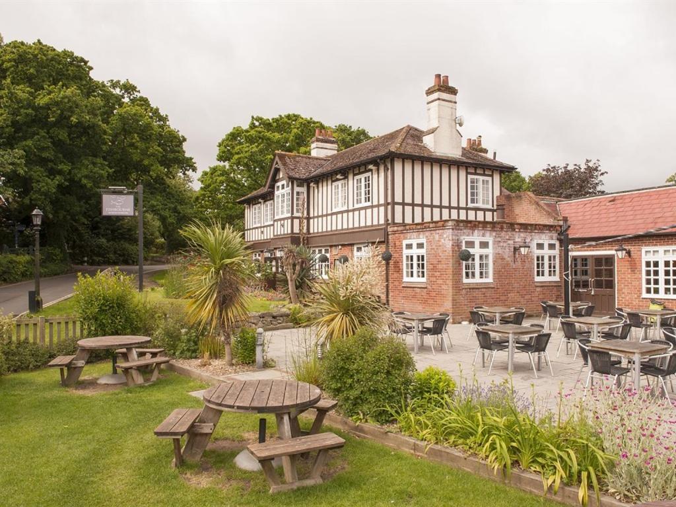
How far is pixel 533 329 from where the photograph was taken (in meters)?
8.89

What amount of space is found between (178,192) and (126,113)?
20.0 feet

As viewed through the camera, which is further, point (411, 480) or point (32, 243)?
point (32, 243)

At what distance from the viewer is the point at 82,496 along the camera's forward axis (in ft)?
13.8

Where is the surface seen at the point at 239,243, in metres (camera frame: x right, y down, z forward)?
(-1.77, -0.18, 9.02)

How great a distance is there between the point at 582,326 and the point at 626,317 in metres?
1.01

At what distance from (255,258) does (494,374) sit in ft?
69.2

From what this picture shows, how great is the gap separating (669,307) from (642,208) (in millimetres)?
3921

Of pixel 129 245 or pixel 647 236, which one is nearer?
pixel 647 236

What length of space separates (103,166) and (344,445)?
1094 inches

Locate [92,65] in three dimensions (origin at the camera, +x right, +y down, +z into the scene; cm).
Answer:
(-1523, -1171, 3116)

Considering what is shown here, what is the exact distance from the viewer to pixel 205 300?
891 cm

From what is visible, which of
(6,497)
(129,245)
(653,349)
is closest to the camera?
(6,497)

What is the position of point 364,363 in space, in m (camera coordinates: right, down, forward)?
(0.30, 1.25, 5.69)

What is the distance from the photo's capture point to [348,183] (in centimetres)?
2116

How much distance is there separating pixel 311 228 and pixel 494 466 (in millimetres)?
19803

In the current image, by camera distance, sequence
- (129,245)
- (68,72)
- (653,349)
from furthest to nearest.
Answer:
(129,245) > (68,72) > (653,349)

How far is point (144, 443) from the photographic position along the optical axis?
17.7 feet

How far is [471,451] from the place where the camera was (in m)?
4.62

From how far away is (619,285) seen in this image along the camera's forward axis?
16891 millimetres

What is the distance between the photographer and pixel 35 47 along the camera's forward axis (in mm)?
27359

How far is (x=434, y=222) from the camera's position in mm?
16438

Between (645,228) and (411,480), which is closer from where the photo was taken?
(411,480)
